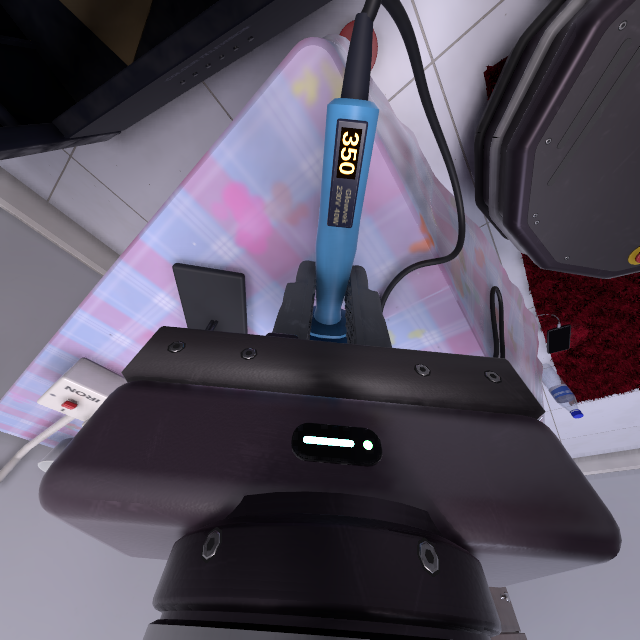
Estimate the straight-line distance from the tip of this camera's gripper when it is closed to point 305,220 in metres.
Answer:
0.05

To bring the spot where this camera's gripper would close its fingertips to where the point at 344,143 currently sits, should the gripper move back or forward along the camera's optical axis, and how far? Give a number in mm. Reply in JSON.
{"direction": "back", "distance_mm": 63}

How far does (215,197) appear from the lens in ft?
0.58

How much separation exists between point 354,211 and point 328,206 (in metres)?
0.01

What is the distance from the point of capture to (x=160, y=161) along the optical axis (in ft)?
2.16

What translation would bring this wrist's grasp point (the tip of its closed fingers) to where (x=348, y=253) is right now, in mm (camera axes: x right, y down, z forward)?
(7, -6, -33)

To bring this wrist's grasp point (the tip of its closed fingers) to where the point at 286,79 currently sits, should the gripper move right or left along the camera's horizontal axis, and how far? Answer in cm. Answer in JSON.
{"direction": "left", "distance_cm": 2.5}

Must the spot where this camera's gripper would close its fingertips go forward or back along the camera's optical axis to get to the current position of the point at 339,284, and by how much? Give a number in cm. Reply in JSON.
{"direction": "back", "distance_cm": 2.1}

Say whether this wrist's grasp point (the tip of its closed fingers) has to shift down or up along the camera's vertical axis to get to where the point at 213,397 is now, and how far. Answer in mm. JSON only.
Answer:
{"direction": "down", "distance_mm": 46}

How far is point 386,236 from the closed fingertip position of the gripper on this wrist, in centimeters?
6.1

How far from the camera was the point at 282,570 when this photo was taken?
3.3 cm

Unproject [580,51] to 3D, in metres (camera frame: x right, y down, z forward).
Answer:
(0.334, -0.344, 0.322)

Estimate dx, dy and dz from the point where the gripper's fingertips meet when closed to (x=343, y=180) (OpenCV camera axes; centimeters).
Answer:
(0.3, -3.1, -5.5)

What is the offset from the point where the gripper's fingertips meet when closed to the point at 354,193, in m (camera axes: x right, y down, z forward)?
(0.008, -0.027, -0.052)

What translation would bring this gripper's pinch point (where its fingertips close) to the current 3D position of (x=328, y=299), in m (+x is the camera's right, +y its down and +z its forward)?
(-0.002, 0.016, -0.015)

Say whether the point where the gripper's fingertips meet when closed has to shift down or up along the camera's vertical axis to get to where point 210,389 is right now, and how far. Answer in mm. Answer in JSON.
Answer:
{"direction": "down", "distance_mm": 45}

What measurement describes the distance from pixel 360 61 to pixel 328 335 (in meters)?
0.12

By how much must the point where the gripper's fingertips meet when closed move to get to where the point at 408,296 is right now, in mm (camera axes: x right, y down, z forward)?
(71, 7, 61)

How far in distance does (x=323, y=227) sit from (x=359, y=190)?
23mm

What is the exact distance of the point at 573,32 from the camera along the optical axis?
1.059 feet
